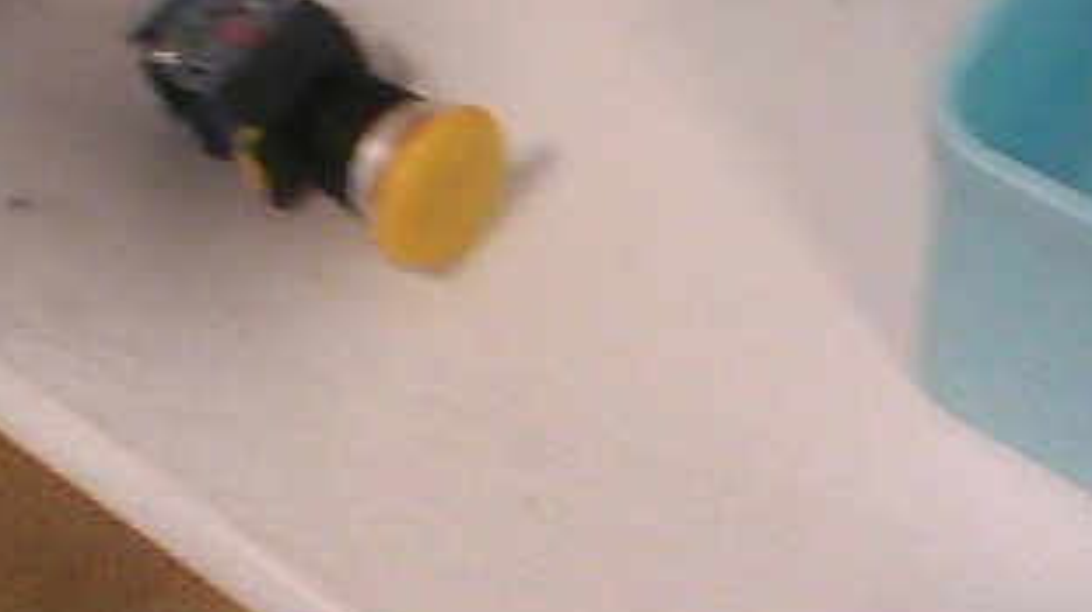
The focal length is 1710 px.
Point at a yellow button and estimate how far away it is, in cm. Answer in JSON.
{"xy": [439, 190], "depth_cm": 35.6}
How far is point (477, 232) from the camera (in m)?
0.38
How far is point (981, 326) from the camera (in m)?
0.31
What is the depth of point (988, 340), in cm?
31.4
